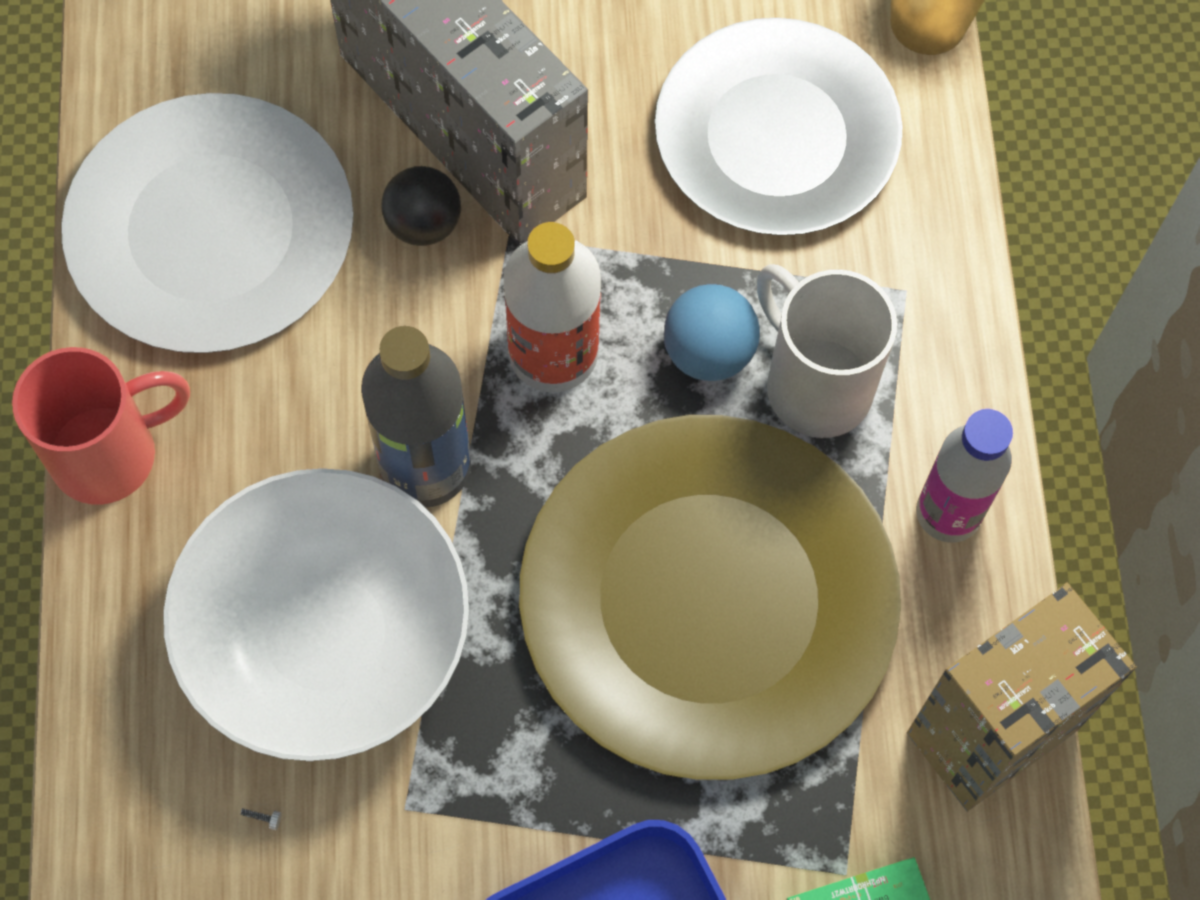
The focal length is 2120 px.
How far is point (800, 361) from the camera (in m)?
1.38
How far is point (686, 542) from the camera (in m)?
1.44
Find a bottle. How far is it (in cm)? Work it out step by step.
Location: (417, 417)
Opposite edges: (369, 427), (463, 405)
Span in the image = √((463 - 369)² + (427 - 405)²) = 97 px
True span ≈ 6.0 cm
Distance from the camera = focal length · true span / span in the image = 2120 · 6.0 / 97 = 131.1 cm
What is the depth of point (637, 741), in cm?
137.9
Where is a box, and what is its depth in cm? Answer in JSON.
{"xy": [477, 100], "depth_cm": 139.2}
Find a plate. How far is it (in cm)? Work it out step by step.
Location: (778, 125)
Opposite edges: (656, 126), (901, 126)
Span in the image = 901 - 656 = 245 px
True span ≈ 17.8 cm
Distance from the camera = focal length · true span / span in the image = 2120 · 17.8 / 245 = 154.0 cm
